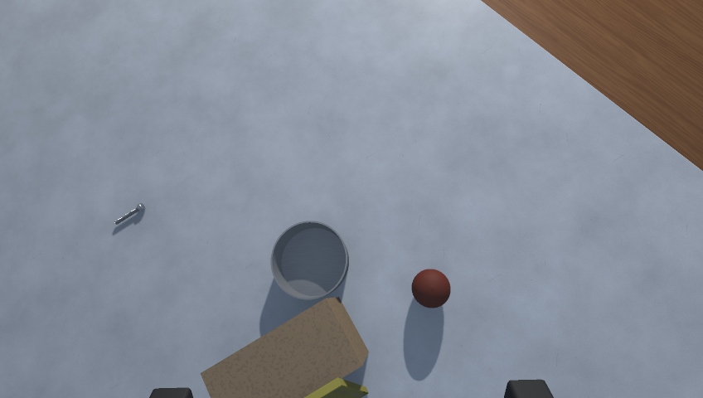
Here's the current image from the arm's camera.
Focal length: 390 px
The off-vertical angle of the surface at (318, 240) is 90 deg.
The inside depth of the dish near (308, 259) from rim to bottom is 2 centimetres.
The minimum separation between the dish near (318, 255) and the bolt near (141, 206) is 15 centimetres.
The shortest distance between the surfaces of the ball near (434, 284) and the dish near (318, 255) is 6 centimetres.
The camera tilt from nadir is 15 deg.
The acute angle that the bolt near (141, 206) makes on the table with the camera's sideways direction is 32 deg.
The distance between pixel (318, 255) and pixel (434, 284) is 11 centimetres.
